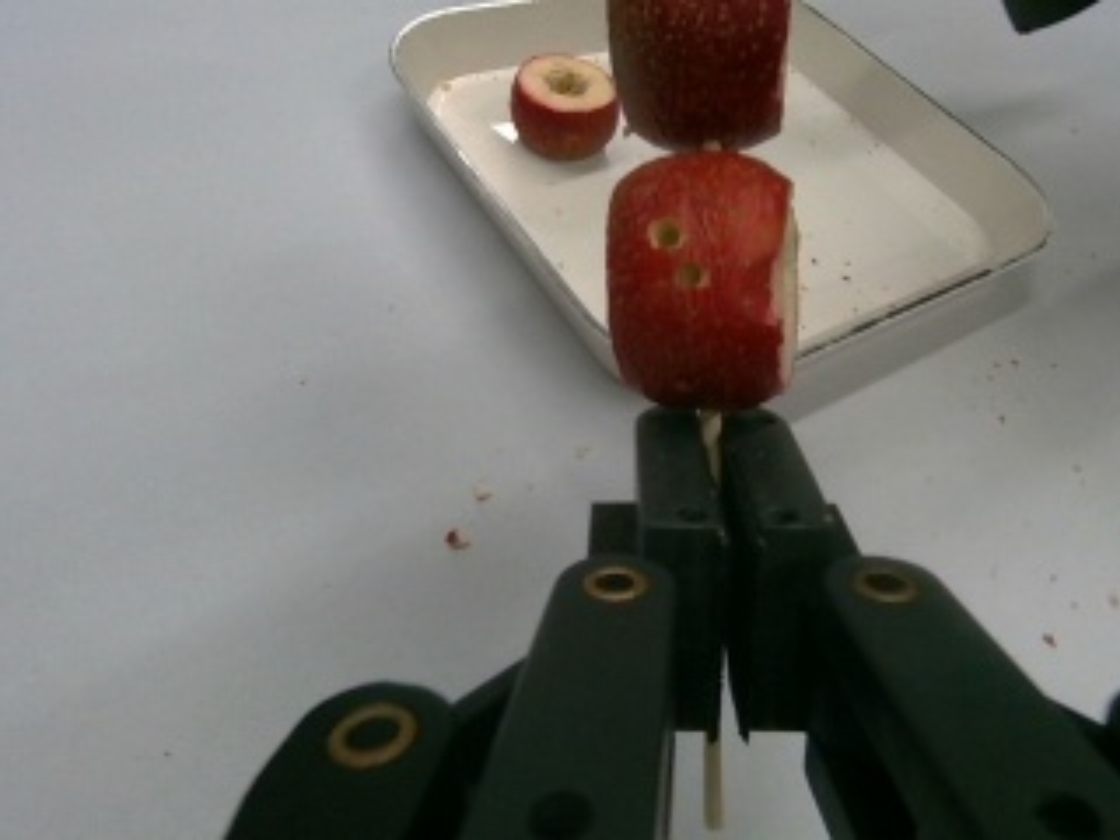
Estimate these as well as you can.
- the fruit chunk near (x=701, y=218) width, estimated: 2 centimeters
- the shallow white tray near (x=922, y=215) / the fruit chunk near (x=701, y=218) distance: 17 centimeters
